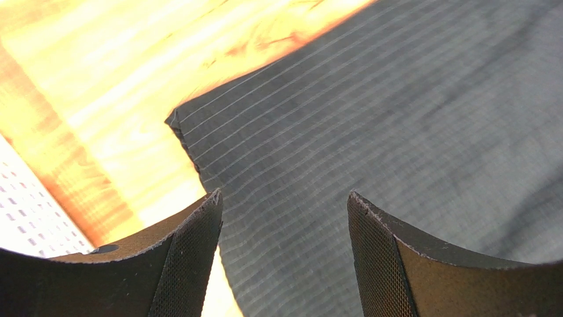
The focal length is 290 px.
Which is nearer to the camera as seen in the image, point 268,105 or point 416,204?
point 268,105

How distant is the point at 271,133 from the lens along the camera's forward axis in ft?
0.915

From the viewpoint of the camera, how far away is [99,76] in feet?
0.828

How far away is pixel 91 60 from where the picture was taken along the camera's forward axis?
25.0 centimetres

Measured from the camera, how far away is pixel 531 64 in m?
0.305

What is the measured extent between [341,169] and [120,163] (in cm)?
21.3

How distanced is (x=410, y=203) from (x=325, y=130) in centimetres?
12.5

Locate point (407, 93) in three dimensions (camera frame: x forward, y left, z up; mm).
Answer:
(291, -125, 69)

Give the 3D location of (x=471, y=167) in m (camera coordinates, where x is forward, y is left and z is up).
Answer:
(0.312, -0.206, -0.007)

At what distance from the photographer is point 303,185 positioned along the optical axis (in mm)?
291

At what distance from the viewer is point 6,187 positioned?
0.662 ft

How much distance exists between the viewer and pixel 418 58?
0.944ft

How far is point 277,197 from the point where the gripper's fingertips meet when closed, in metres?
0.141

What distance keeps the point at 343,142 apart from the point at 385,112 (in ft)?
0.174

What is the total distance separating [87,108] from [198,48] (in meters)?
0.114

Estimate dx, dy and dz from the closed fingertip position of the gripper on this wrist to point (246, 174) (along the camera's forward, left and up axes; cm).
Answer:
(13.2, 3.7, 0.6)

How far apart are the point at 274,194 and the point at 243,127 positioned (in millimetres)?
73

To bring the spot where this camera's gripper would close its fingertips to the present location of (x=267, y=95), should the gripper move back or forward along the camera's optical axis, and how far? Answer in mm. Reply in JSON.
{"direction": "forward", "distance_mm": 124}

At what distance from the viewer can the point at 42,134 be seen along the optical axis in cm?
25.2

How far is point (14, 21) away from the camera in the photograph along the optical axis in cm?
23.8

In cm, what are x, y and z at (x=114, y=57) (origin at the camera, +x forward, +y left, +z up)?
(25.2, 15.3, 9.2)

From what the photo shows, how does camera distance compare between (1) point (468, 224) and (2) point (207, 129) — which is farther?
(1) point (468, 224)

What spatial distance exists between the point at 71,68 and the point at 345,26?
251mm

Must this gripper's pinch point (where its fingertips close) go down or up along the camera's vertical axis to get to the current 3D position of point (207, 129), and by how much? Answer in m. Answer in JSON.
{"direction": "up", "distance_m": 0.049}
